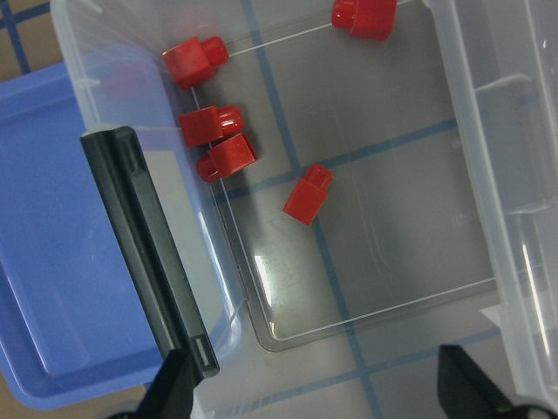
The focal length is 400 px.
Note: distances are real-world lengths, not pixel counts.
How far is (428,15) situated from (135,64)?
0.287 m

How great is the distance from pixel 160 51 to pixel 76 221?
0.663 feet

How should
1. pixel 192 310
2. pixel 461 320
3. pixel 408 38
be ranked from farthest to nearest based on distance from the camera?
pixel 461 320 > pixel 408 38 > pixel 192 310

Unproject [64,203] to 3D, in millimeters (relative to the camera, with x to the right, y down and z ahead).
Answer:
(-233, -8, 435)

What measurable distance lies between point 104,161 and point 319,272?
0.261 metres

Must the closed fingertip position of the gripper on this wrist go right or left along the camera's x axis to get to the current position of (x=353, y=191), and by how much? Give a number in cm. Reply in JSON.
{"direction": "right", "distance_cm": 6.4}

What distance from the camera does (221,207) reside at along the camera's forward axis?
0.431 m

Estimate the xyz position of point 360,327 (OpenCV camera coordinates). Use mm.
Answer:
(88, 129, 448)

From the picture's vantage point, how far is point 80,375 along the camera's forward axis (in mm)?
454

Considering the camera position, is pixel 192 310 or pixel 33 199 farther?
pixel 33 199

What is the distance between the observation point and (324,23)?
16.01 inches

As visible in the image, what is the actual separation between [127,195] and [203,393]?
0.147 meters

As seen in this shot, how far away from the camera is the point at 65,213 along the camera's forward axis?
17.17 inches

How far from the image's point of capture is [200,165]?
39.6cm

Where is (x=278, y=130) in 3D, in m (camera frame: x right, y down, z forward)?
(-0.003, -0.084, 0.421)

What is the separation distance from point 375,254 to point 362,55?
20.7 cm

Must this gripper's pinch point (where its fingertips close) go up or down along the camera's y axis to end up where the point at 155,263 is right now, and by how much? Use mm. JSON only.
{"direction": "up", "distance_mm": 24}

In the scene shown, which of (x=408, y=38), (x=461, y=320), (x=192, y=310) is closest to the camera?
(x=192, y=310)

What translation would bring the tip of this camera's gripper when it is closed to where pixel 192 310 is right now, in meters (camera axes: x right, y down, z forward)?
(-0.072, 0.009, 0.112)

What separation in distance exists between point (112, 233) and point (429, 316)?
35.8 cm

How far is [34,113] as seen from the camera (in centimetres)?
42.2

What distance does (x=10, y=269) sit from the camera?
445 millimetres

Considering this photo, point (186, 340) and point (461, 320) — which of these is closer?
point (186, 340)

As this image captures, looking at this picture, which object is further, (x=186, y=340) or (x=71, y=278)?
(x=71, y=278)

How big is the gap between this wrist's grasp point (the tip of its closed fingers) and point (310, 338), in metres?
0.303

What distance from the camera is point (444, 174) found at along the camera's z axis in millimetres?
425

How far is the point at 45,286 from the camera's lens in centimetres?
44.8
